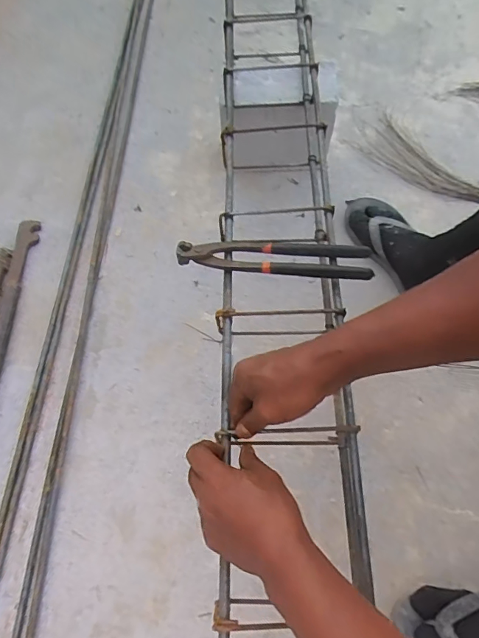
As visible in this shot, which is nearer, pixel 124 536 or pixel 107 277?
pixel 124 536

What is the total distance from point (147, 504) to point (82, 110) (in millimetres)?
849

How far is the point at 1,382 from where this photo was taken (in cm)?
70.9

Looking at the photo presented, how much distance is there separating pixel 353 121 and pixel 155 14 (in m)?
0.631

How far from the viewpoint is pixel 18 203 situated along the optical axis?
884 millimetres

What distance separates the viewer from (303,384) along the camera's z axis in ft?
1.217

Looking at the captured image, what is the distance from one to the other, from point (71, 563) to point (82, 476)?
0.110 meters

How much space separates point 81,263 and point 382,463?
600mm

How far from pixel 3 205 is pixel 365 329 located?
0.816 meters

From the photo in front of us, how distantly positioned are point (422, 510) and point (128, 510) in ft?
1.351

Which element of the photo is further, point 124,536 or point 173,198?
point 173,198

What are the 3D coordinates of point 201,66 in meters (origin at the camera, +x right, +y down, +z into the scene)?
(-0.090, -0.598, 1.053)

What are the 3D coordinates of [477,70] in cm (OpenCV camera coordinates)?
(56.4, -58.9, 105.3)

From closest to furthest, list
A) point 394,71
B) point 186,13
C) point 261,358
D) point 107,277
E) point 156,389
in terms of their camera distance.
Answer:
point 261,358
point 156,389
point 107,277
point 394,71
point 186,13

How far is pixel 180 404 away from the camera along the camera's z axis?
685mm

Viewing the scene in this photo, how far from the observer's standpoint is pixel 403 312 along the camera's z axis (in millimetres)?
339

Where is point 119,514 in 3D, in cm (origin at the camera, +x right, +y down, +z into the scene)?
(-16.6, 27.1, 61.6)

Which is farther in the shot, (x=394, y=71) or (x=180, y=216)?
(x=394, y=71)

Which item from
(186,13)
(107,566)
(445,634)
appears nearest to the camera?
(445,634)

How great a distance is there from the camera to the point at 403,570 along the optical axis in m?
0.593

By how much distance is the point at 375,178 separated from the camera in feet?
2.903

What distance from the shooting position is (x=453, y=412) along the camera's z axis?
26.44 inches

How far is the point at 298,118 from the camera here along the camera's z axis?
2.449 feet
